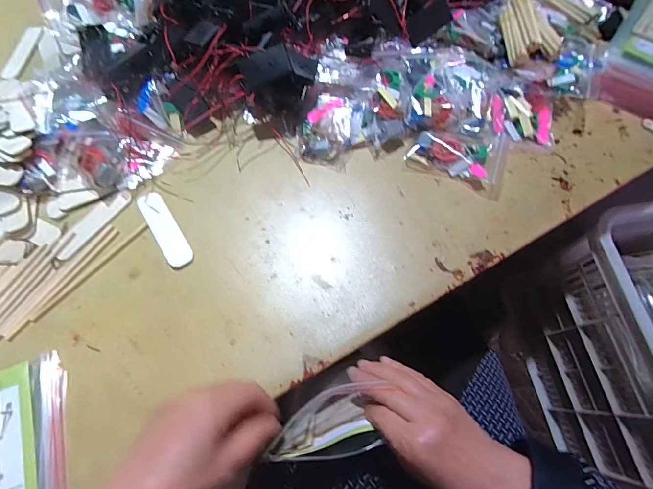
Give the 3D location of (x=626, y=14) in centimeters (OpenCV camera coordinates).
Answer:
(40.2, -30.9, 48.8)

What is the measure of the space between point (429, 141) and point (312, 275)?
219 millimetres

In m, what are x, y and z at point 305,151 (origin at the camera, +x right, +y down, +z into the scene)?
(-0.026, -0.116, 0.452)

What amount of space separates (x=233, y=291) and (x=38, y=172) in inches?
10.97

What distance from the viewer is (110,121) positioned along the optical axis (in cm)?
42.9

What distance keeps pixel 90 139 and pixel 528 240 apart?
51.8 centimetres

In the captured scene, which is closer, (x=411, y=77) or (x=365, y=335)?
(x=365, y=335)

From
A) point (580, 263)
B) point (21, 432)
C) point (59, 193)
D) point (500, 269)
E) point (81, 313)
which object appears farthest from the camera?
point (500, 269)

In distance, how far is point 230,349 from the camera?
36.6 centimetres

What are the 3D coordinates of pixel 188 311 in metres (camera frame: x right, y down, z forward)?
(-0.146, 0.070, 0.384)

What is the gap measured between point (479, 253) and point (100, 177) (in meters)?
0.43

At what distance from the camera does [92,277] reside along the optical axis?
400 mm

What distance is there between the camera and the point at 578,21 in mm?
494

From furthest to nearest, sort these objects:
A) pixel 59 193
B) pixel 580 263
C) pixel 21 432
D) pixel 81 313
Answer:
pixel 580 263, pixel 59 193, pixel 81 313, pixel 21 432

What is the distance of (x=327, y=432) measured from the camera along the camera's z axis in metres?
0.36

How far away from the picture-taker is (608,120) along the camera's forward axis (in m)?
0.47

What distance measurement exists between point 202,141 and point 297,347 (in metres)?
0.29

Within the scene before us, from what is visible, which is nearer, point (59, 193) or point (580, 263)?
point (59, 193)

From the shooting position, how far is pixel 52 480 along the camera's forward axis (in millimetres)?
319

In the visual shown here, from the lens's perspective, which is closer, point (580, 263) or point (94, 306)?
point (94, 306)

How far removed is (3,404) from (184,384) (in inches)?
6.51

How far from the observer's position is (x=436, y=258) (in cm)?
39.9

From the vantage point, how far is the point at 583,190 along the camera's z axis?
16.65 inches
